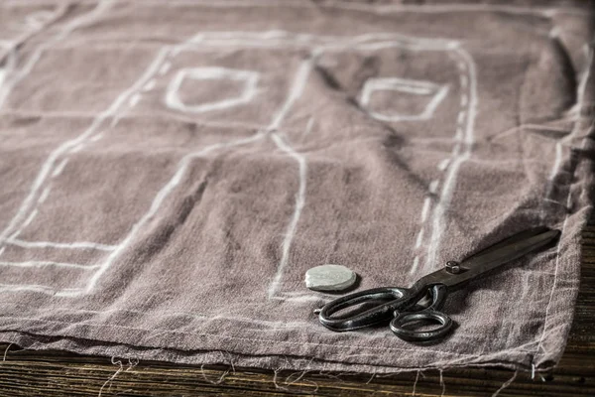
Q1. What's the length of the vector from the tailor scissors at pixel 427,287 to point 340,43 in meters? Round it. Tell me briefly.
A1. roughly 0.7 m

Q2. What's the z-distance of point 223,31 from the camera in meters? Round it. Tell me briefly.
A2. Somewhere near 1.8 m.

Q3. What's the depth to the scissors handle ring at pixel 420,333 in meters? Round it. Tell me briefly.
A3. Estimated at 1.1 m.

Q4. does the white chalk disc at pixel 329,278 sit further than 3 m away from the lens
Write 1 for yes and 0 for no.
A4. 0

Q5. What is the distance between the camera and the tailor scissors at pixel 427,287 in meters? Round it. Tell me briefly.
A5. Maybe 1.2 m.

Q6. The white chalk disc at pixel 329,278 to point 223,31, how far in meters? Round it. Tell me briefly.
A6. Roughly 0.7 m.

